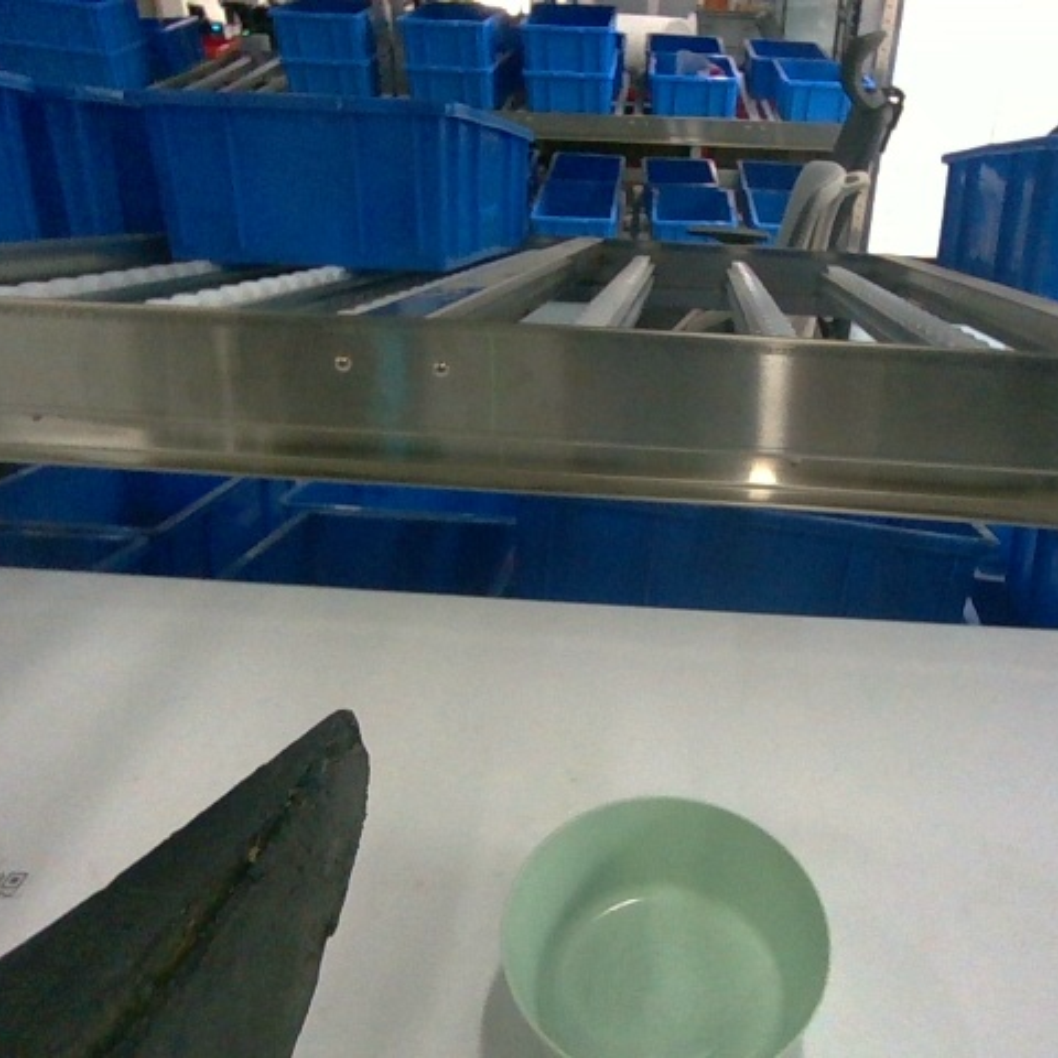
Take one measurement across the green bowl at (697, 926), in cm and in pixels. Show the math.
Real span: about 12.2 cm
Edge pixels: (501, 926), (827, 926)
Span in pixels = 827 - 501 = 326 px
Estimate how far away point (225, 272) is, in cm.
101.1
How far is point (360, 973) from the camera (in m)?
0.348
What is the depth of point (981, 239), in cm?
114.4
